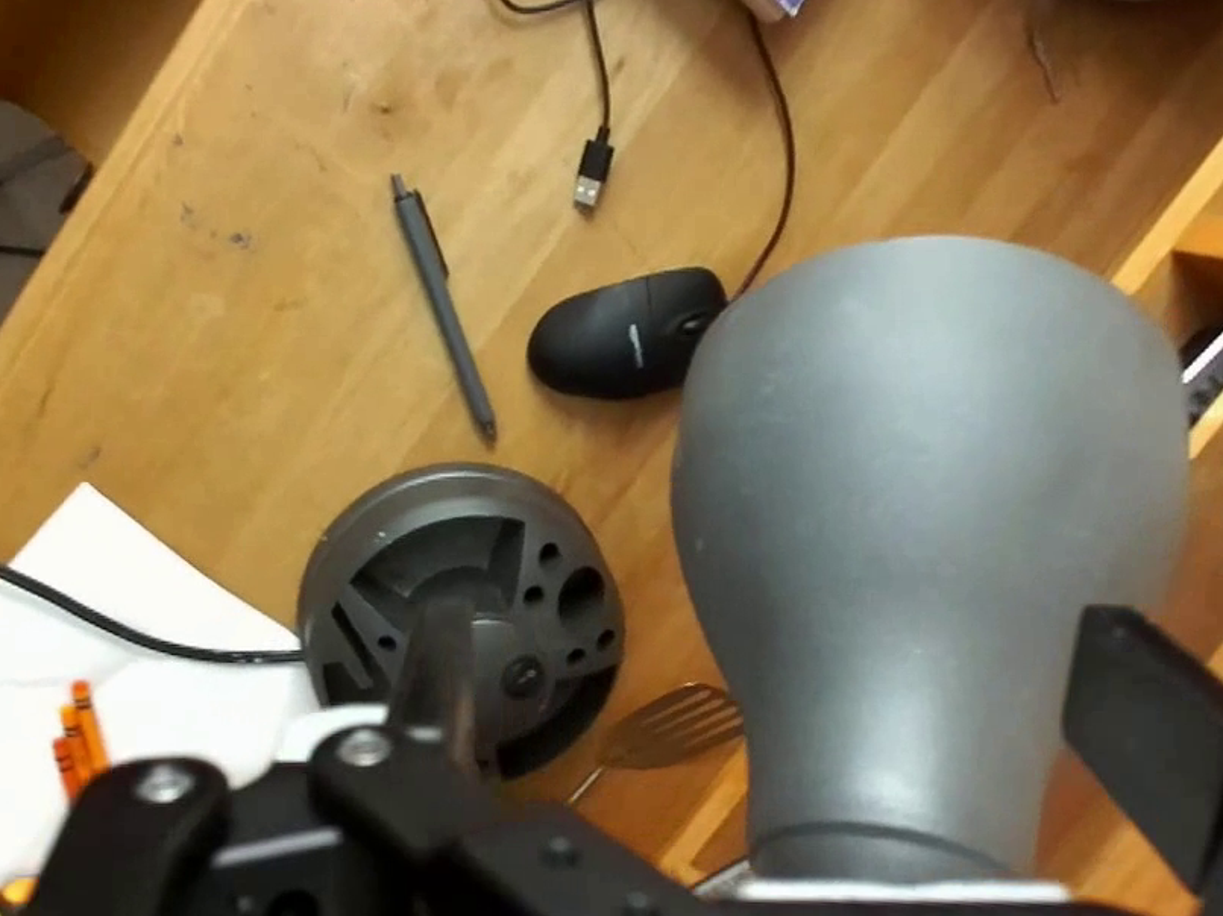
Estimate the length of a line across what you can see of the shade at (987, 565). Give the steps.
Actual size ≈ 10.5 cm
Endpoints: (682, 565), (1170, 565)
Apparent size = 1170 − 682 = 488 px
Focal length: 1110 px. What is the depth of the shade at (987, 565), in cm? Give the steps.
Distance from the camera = focal length × actual size ÷ apparent size = 1110 × 10.5 ÷ 488 = 23.9 cm
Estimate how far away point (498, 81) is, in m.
0.527
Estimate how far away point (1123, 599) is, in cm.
23.1
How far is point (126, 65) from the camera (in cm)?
76.1
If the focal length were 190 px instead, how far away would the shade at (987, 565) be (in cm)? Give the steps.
Distance from the camera = focal length × actual size ÷ apparent size = 190 × 10.5 ÷ 488 = 4.1 cm
